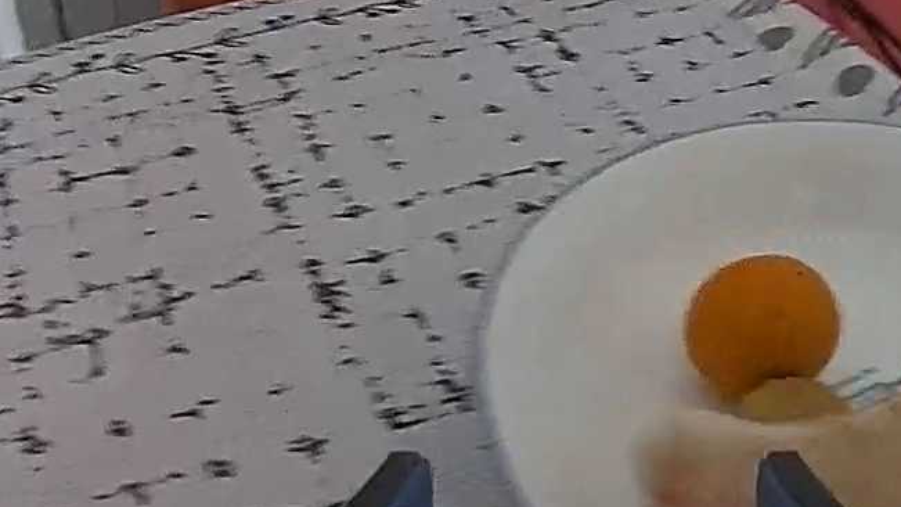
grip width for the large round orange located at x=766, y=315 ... 4 cm.
